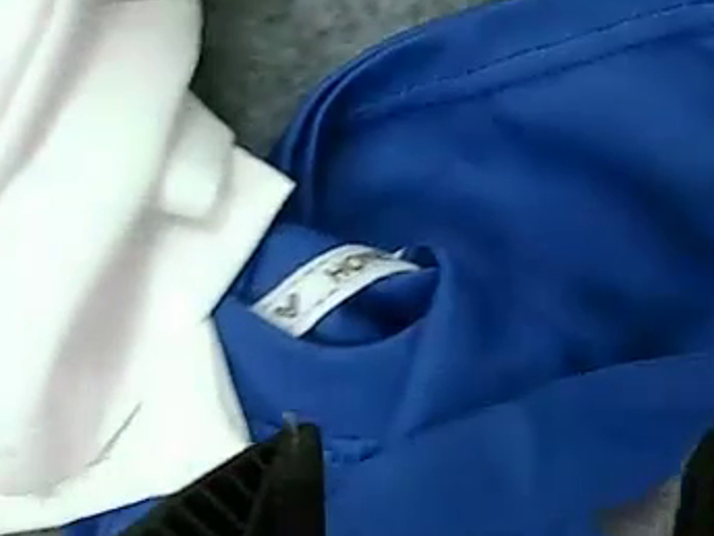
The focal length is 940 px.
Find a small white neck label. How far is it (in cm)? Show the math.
Position in the image: (337, 285)
Endpoints: (317, 258), (342, 302)
Size in pixels = √((342 − 317)² + (302 − 258)²) = 51 px
Actual size ≈ 1.0 cm
Distance from the camera = focal length × actual size / size in pixels = 940 × 1.0 / 51 = 18.4 cm
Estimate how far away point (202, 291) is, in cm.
19.1
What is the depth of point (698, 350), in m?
0.209
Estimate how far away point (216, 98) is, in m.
0.198
